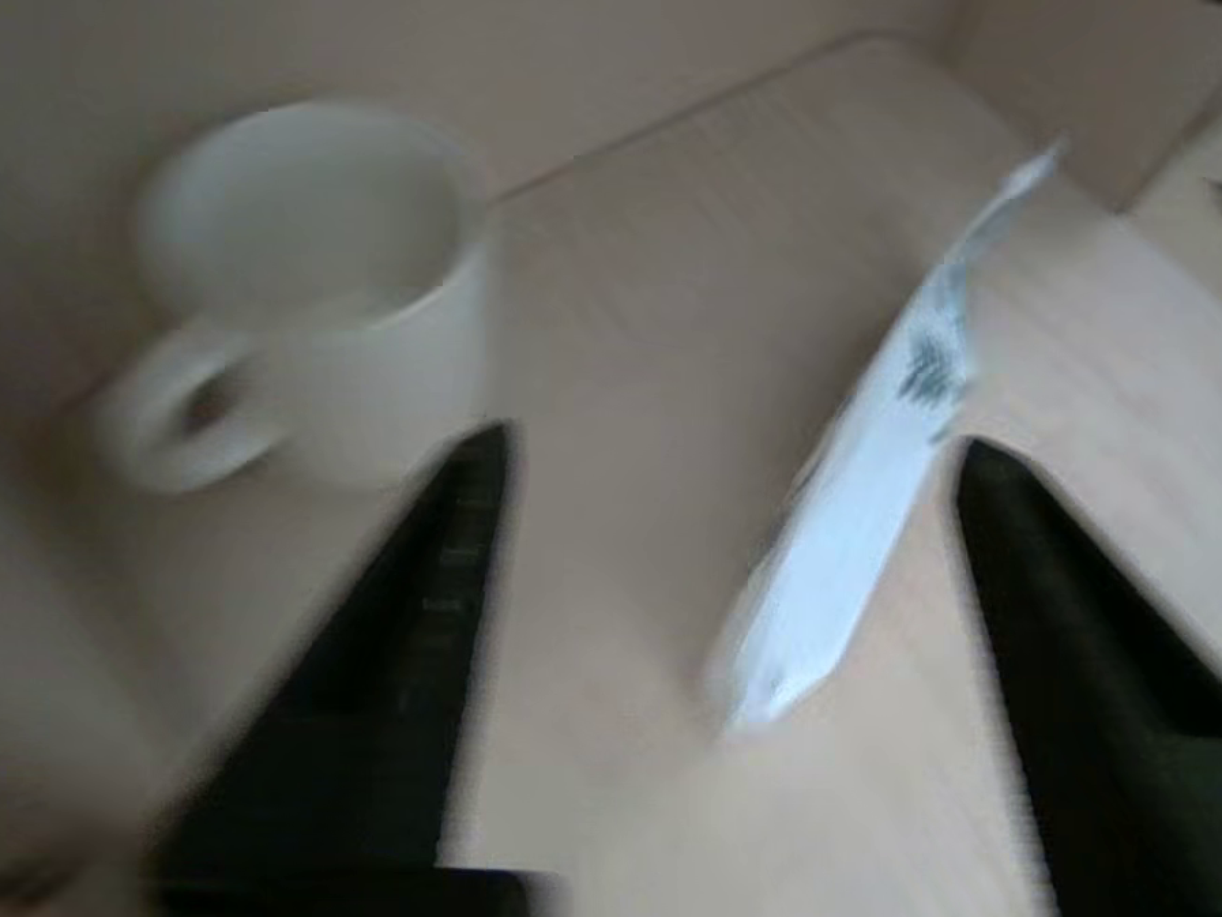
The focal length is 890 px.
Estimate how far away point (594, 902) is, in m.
0.264
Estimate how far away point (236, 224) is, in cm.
26.7
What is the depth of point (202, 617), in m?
0.279
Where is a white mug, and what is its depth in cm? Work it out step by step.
Location: (312, 217)
Opposite edges: (291, 105), (291, 465)
Size in pixels = 465 - 105 = 360 px
True size ≈ 11.2 cm
Depth = focal length · true size / size in pixels = 890 · 11.2 / 360 = 27.7 cm
